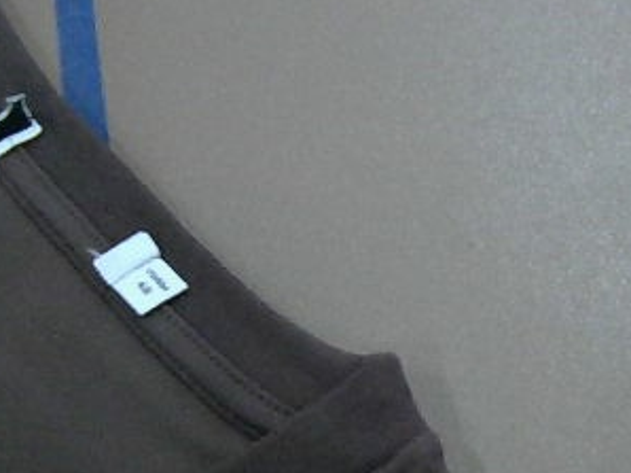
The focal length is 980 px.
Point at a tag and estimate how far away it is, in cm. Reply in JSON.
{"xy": [132, 268], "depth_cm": 21.2}
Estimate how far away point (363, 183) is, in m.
0.220
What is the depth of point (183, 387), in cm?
20.1
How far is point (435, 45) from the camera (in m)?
0.235
